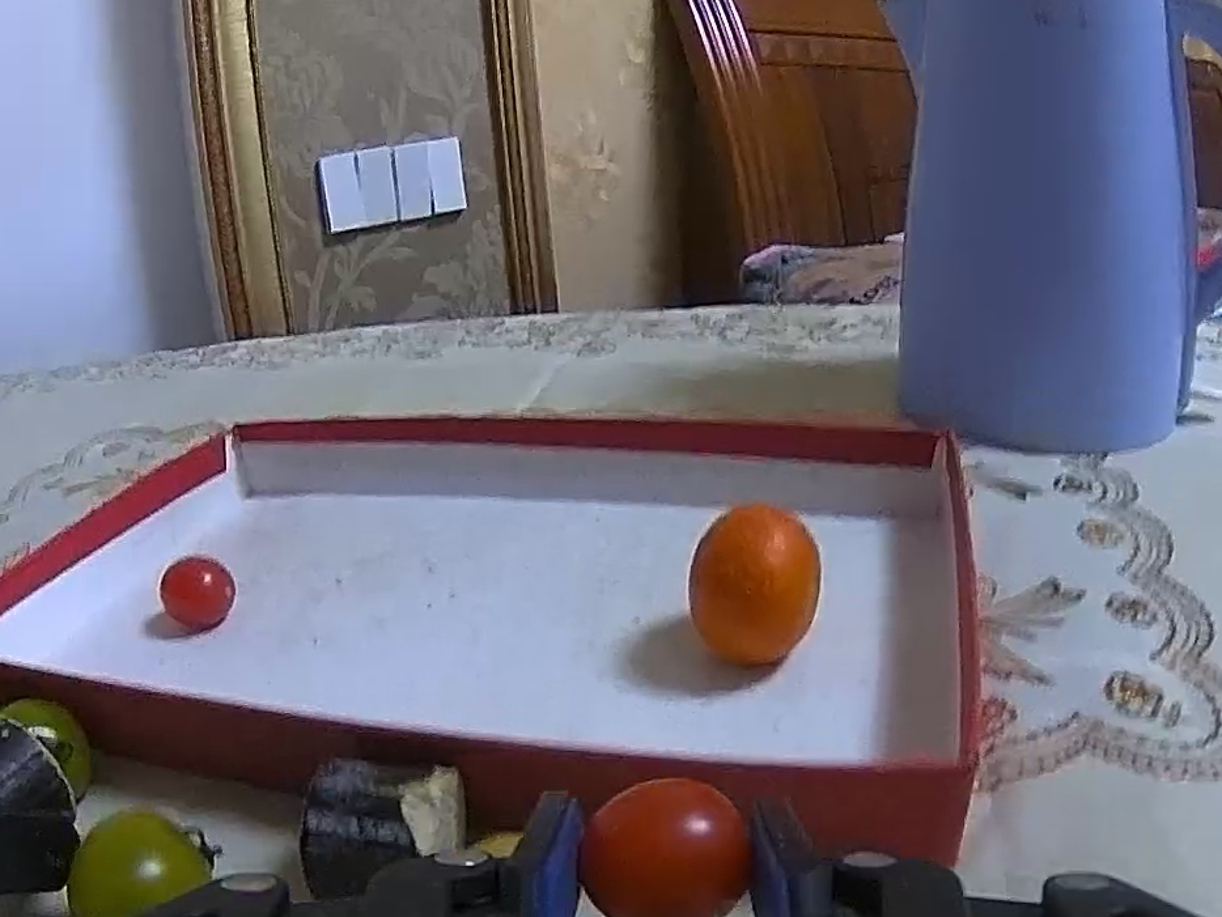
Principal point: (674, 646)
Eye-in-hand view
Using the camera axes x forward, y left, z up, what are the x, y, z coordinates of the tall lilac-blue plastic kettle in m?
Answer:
(0.395, -0.173, 0.153)
